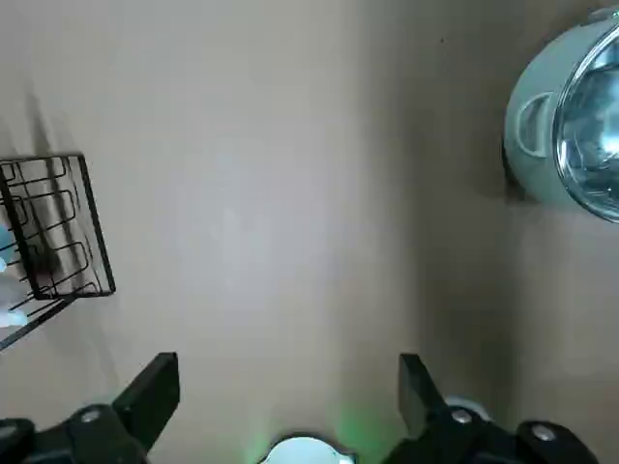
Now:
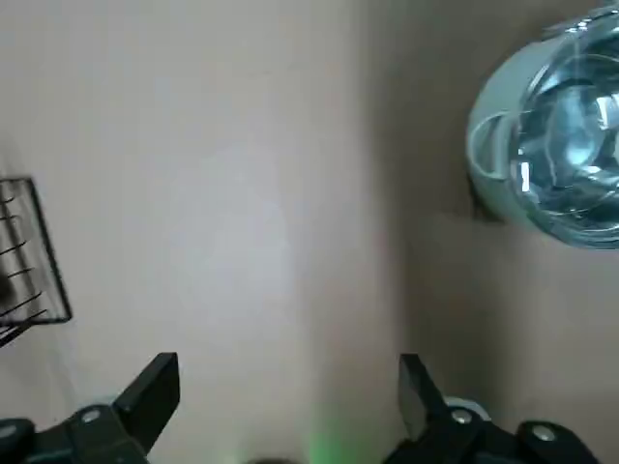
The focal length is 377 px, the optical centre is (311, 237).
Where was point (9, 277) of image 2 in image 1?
[56, 251]
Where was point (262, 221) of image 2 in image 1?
[303, 200]
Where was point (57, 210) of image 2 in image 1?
[105, 186]
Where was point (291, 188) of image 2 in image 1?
[332, 168]
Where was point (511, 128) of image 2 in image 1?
[556, 107]
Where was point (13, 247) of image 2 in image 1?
[61, 222]
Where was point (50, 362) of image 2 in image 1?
[92, 334]
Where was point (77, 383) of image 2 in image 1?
[117, 355]
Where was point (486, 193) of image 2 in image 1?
[522, 176]
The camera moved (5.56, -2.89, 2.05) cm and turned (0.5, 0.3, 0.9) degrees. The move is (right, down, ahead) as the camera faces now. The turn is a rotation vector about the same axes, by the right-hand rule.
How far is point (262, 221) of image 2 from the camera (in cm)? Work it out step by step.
Match in image 1: (303, 200)
Lens distortion: small
Without the rotation = (303, 200) rotated by (-0.5, -0.3, -0.9) degrees = (300, 203)
Shift in x = 300 - 262 = 38 px
Pixels from centre = 300 - 311 = -11 px
Depth = (focal length * move right - pixels from centre * move ahead) / shift = (377 * 5.56 - (-11) * 2.05) / 38 = (2096.12 - (-22.55)) / 38 = 2118.67 / 38 = 55.8 cm
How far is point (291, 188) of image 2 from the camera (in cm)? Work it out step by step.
Match in image 1: (332, 168)
Lens distortion: small
Without the rotation = (332, 168) rotated by (-0.5, -0.3, -0.9) degrees = (329, 171)
Shift in x = 329 - 291 = 38 px
Pixels from centre = 329 - 311 = 18 px
Depth = (focal length * move right - pixels from centre * move ahead) / shift = (377 * 5.56 - 18 * 2.05) / 38 = (2096.12 - 36.9) / 38 = 2059.22 / 38 = 54.2 cm
